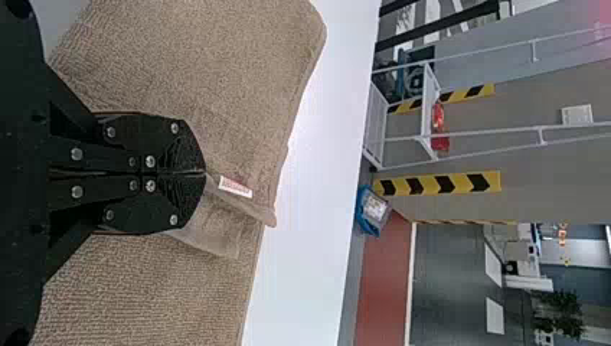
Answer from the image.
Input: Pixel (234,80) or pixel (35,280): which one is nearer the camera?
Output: Pixel (35,280)
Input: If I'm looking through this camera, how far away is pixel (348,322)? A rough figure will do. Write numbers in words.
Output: Six feet
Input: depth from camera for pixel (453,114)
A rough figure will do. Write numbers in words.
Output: Seven feet
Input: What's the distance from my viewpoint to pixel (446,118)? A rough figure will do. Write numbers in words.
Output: Seven feet
